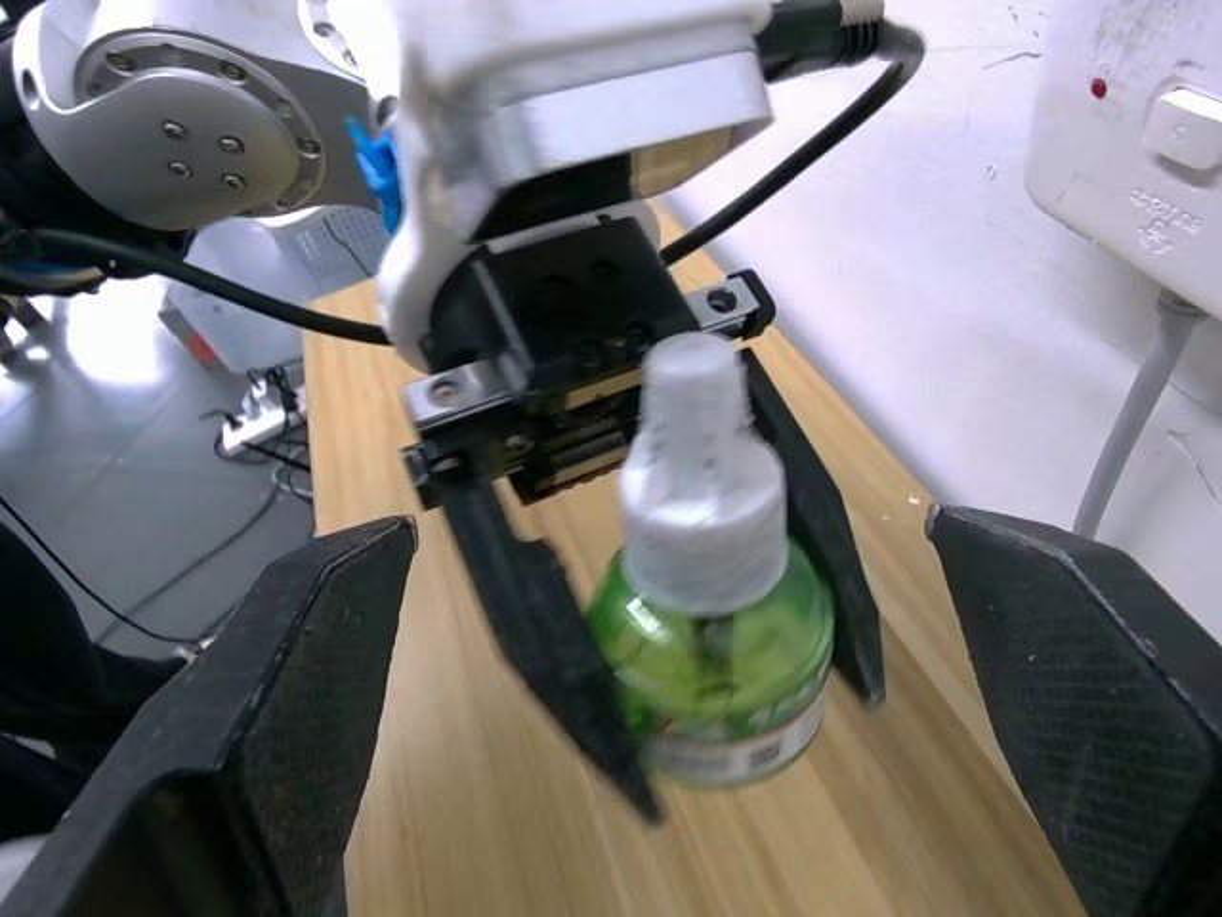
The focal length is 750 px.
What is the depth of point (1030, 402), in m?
0.260
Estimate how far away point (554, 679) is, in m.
0.122
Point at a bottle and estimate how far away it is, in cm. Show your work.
Position in the image: (711, 612)
Edge pixels: (639, 428), (773, 771)
Span in pixels = sqrt((773 - 639)^2 + (771 - 428)^2) = 368 px
True span ≈ 6.3 cm
Depth = focal length * true span / span in pixels = 750 * 6.3 / 368 = 12.8 cm
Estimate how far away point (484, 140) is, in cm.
8.8
